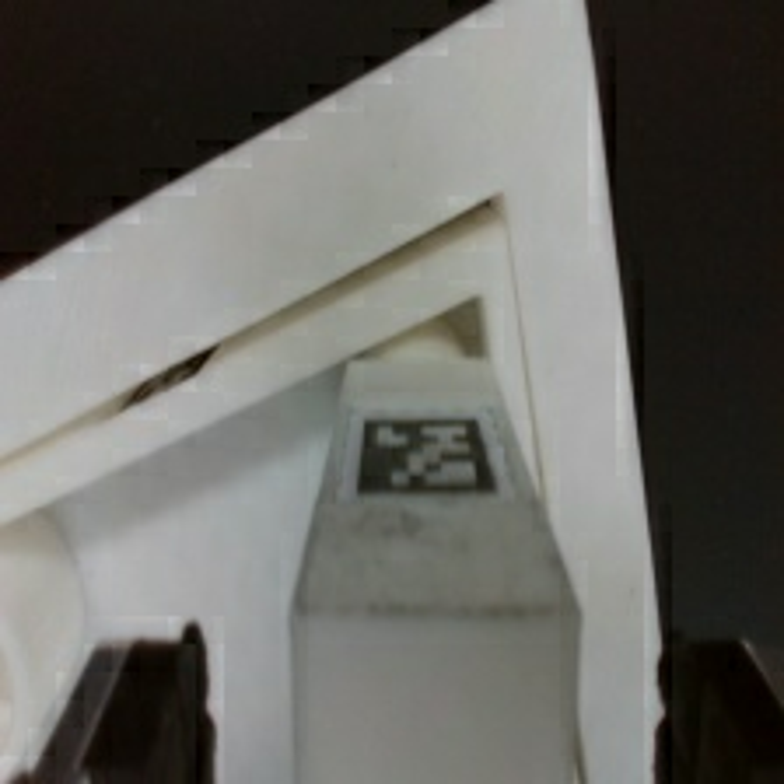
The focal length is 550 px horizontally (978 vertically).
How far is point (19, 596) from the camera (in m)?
0.136
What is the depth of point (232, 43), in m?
0.135
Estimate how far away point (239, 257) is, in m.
0.115
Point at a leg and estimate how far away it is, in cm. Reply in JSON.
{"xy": [432, 561], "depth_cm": 6.6}
